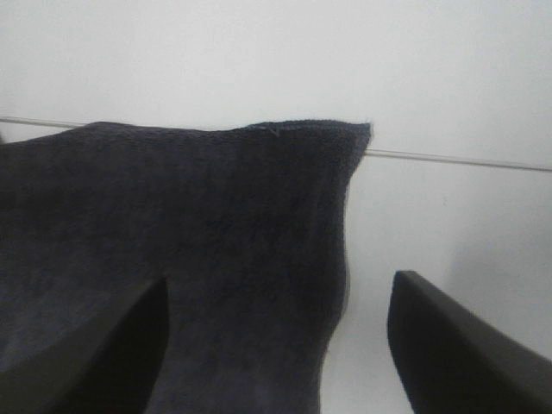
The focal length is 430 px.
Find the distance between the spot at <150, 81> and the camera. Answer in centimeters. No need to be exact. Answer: 26 centimeters
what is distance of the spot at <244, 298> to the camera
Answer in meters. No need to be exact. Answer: 0.21 meters
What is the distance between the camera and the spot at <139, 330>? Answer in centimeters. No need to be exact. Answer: 10 centimeters
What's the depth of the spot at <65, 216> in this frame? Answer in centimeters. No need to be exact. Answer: 24 centimeters
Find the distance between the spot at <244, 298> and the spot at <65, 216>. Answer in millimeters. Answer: 116 millimeters
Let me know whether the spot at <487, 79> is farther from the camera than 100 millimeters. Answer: yep
